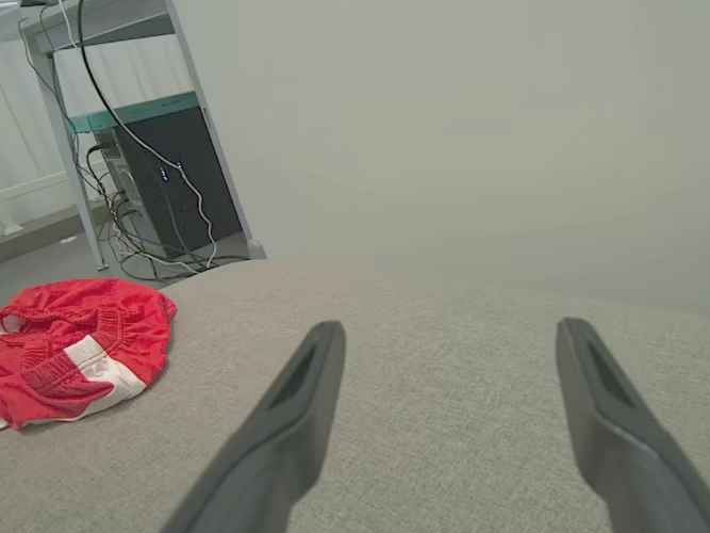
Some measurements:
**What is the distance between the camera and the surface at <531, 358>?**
From where the picture was taken, the surface at <531, 358> is about 32.5 centimeters away.

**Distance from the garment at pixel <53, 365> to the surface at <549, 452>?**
As the crow flies, the surface at <549, 452> to the garment at pixel <53, 365> is 31.3 centimeters.

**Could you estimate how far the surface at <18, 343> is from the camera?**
The distance between the lens and the surface at <18, 343> is 49.1 centimeters.

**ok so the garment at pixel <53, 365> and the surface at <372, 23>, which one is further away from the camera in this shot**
Of the two, the garment at pixel <53, 365> and the surface at <372, 23>, the farther is the surface at <372, 23>.

